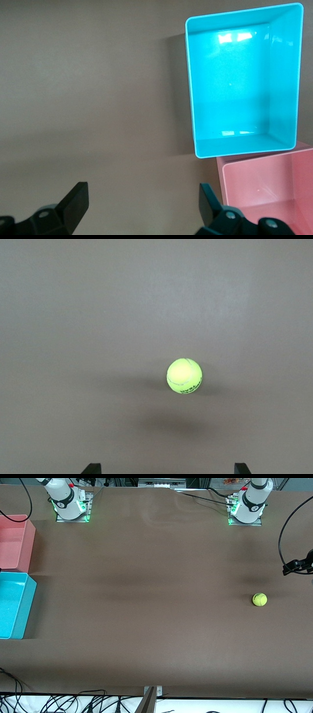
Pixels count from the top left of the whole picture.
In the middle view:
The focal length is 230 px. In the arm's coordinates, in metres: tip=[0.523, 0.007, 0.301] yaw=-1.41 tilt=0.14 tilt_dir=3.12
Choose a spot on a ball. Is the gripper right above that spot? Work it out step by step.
Ball: pixel (184, 377)
Spot straight below the gripper: (180, 385)
Offset right in the image ≈ 0.008 m
Offset up in the image ≈ 0.016 m
Image right, in the arm's axes = (cos(yaw), sin(yaw)) = (cos(-1.41), sin(-1.41)) = (0.160, -0.987)
Image up, in the arm's axes = (-sin(yaw), cos(yaw)) = (0.987, 0.160)
Move = offset right × image right + offset up × image up = 0.008 × (0.160, -0.987) + 0.016 × (0.987, 0.160) = (0.017, -0.005) m
New position = tip + move = (0.523, 0.007) + (0.017, -0.005) = (0.540, 0.002) m
Length of the move = √(0.017² + (-0.005)²) = 0.018 m
Lined up (within 0.02 m)? 0.018 < 0.02, so yes
